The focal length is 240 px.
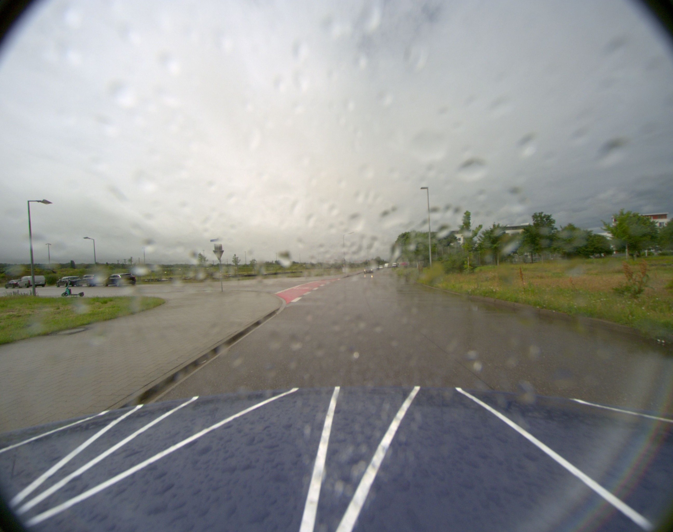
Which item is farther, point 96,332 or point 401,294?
point 401,294

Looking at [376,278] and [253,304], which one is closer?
[253,304]

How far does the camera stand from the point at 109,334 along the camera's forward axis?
6.01 meters

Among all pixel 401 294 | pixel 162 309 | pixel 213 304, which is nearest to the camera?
pixel 162 309

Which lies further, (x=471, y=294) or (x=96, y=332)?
(x=471, y=294)

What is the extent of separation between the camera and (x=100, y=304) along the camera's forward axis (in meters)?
12.2

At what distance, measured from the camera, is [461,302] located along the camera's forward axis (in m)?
12.4

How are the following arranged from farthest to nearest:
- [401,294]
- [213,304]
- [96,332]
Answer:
[401,294]
[213,304]
[96,332]

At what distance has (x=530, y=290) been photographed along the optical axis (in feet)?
29.6

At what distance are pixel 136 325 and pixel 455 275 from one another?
20.3 metres

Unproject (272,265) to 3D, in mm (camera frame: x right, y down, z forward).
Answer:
(-9954, -459, 36088)

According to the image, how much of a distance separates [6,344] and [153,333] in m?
2.63

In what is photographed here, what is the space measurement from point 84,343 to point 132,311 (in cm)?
440

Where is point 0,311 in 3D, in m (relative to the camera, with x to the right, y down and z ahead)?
(-16.52, 2.08, 11.57)

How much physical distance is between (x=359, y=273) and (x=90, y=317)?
144 ft

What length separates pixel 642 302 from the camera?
6.19 metres

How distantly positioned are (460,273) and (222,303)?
19234 millimetres

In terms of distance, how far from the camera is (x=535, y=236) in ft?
133

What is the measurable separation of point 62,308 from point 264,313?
10.7 meters

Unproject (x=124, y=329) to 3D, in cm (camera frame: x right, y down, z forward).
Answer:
(-586, 168, 650)

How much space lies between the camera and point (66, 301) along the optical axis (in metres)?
13.7

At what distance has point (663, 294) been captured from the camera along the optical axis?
25.2ft

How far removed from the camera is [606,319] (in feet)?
18.7
